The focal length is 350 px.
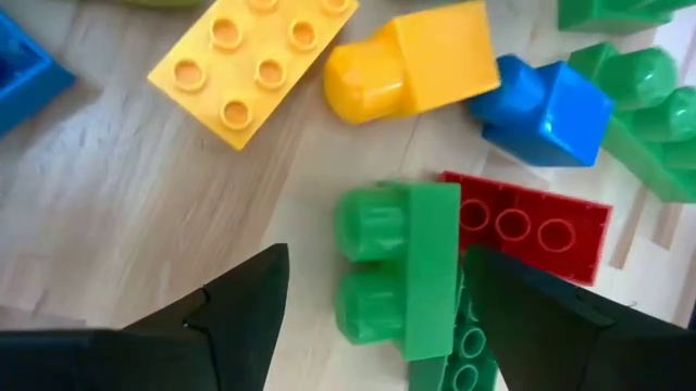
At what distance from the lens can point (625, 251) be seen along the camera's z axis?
0.220m

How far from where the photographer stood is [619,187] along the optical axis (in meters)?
0.211

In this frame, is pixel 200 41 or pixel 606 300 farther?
pixel 200 41

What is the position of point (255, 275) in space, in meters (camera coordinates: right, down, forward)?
(-0.022, 0.018, 0.081)

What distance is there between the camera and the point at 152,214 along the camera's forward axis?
0.375ft

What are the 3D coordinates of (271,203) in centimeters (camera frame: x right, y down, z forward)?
(-2.9, 0.2, 12.9)

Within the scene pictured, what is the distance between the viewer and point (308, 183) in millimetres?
134

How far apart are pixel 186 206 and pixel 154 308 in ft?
0.118

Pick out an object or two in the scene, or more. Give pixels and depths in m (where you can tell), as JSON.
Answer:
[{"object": "red brick", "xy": [526, 222], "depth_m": 0.141}, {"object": "flat green brick", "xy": [456, 354]}, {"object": "blue brick", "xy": [545, 109], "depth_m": 0.138}]

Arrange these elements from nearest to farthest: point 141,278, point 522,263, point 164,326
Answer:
1. point 164,326
2. point 522,263
3. point 141,278

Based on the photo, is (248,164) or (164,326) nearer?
(164,326)

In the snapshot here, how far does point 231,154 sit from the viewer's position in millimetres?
122

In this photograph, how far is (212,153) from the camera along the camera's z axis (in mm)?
120

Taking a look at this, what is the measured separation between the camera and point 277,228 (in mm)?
131

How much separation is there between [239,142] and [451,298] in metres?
0.087

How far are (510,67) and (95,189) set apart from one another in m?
0.153

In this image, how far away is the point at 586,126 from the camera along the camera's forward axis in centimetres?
14.7

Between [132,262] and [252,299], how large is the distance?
64mm
